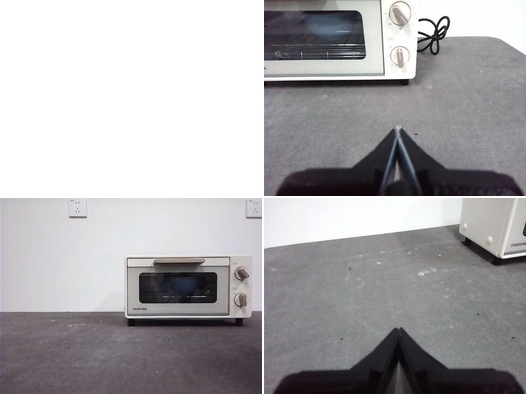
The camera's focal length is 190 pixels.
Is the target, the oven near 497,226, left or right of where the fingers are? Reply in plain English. Easy: right.
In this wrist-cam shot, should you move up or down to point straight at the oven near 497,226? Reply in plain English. That's a move up.
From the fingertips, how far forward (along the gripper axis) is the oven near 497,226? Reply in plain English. Still 30.8 centimeters.
